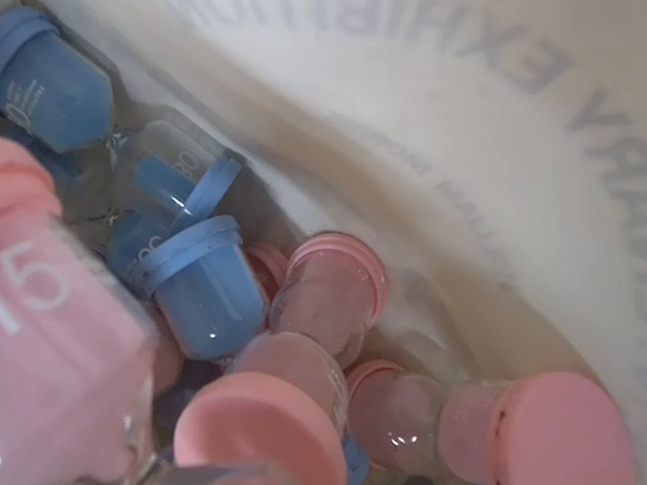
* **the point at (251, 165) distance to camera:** 0.18 m.
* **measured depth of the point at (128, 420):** 0.07 m.
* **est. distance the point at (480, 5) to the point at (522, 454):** 0.10 m.
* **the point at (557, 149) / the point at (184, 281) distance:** 0.12 m.
